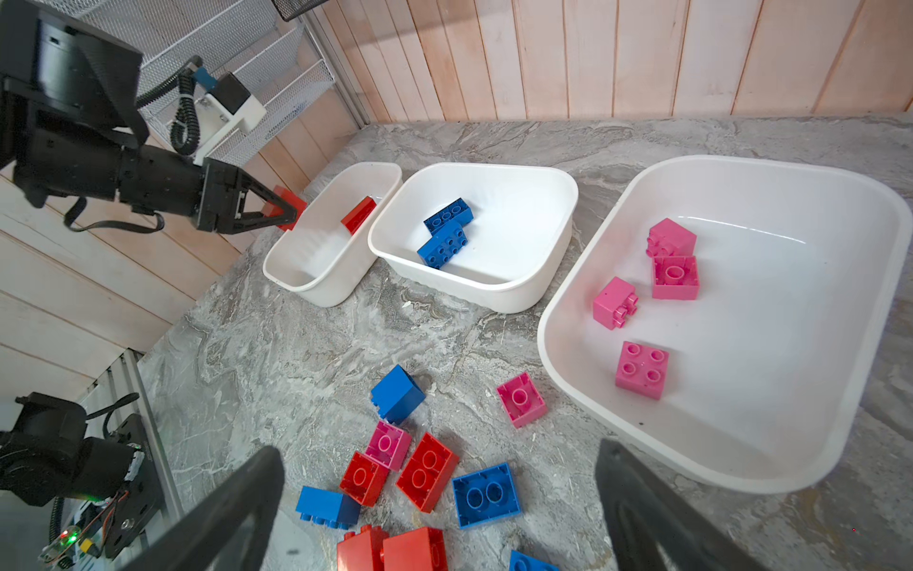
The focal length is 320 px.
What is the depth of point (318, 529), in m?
0.30
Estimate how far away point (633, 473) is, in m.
0.08
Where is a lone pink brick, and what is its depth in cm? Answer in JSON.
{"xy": [521, 399], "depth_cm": 28.4}
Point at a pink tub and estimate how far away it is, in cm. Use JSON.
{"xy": [742, 395], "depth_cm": 23.4}
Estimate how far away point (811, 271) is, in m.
0.26
